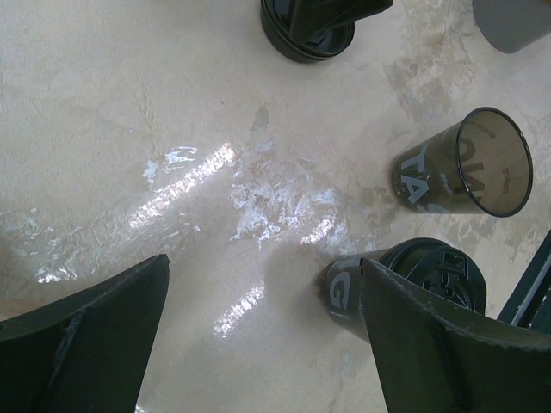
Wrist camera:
How should I move, left or right, to get my gripper in line with the cup @ 473,168?
right

I need the approach-axis distance from the fingertips to the cup @ 473,168. Give it in m.
0.160

